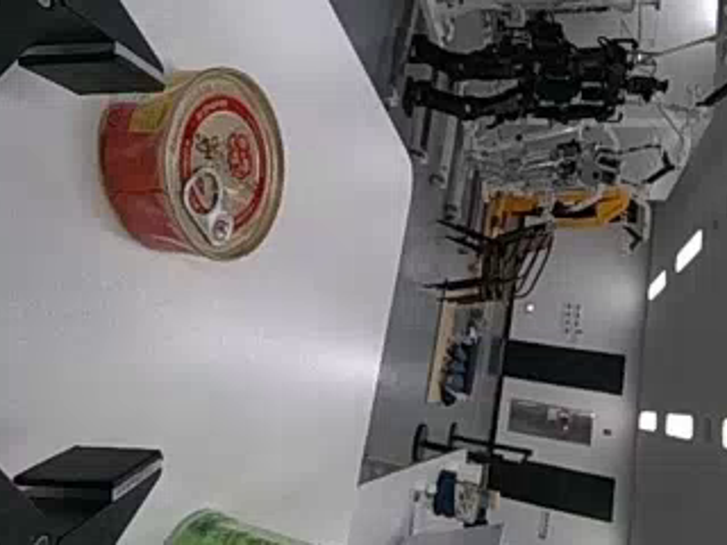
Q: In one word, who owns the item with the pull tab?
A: Unknown
Q: What's the depth of the can at (191,164) in this frame in centimetres? Round it. Don't use digits.
A: nineteen centimetres
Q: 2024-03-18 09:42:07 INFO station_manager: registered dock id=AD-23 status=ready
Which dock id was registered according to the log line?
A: The registered dock id was AD-23.
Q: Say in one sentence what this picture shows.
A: It shows a sideways view from my wrist of a red and gold tin on a white table, with a lab-like room full of equipment behind it.
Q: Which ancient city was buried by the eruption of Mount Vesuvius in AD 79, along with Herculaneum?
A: Pompeii
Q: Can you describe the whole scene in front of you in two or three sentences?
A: A red and gold tin with a pull tab sits on a white tabletop between my two black gripper fingers, and part of a green object shows at the edge of the view. Beyond the table is a large indoor room with chairs, dark panels on a pale wall and ceiling lights. Black humanoid-looking machinery stands in the background, and the whole view is turned on its side.
